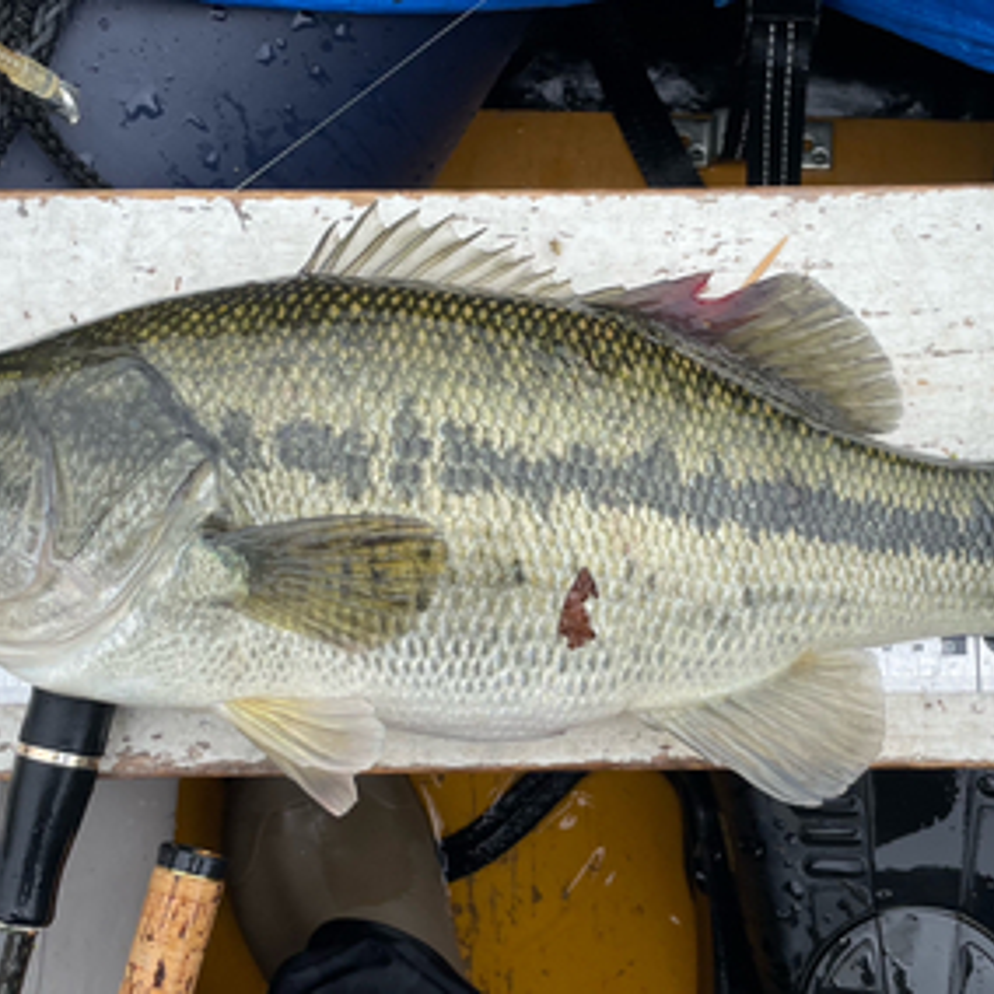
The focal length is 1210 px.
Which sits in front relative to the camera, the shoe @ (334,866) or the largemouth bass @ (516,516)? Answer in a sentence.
The largemouth bass is the nearer one.

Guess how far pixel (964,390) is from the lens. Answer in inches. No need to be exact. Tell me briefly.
18 in from the camera.

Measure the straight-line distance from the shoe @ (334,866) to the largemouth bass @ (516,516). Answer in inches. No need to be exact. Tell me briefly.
12 in or so.

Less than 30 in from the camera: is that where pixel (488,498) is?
yes

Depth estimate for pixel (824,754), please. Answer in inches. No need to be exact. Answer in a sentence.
Pixel (824,754) sits about 16 in away.

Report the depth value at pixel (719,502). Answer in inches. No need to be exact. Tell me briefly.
Depth: 15 in.

